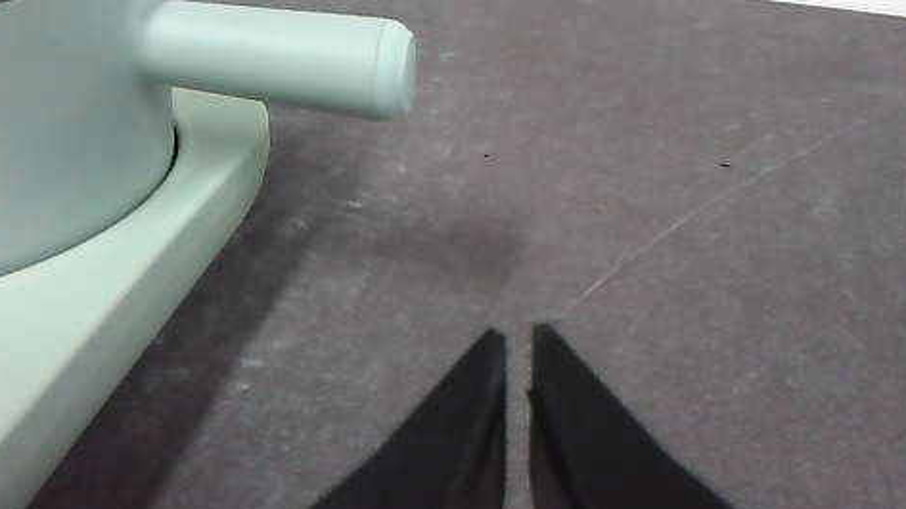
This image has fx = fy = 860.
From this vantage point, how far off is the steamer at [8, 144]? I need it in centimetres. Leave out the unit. 23.5
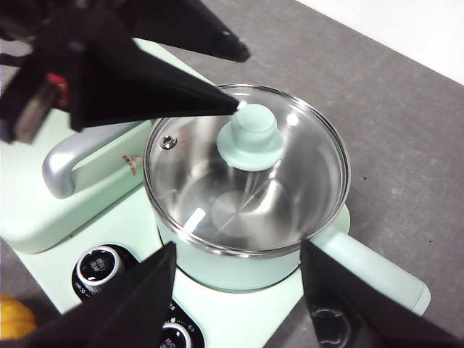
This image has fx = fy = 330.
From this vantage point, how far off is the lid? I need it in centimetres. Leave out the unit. 23.8
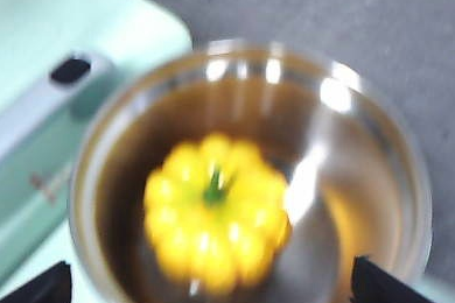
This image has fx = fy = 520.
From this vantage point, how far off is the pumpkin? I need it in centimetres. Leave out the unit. 26.2
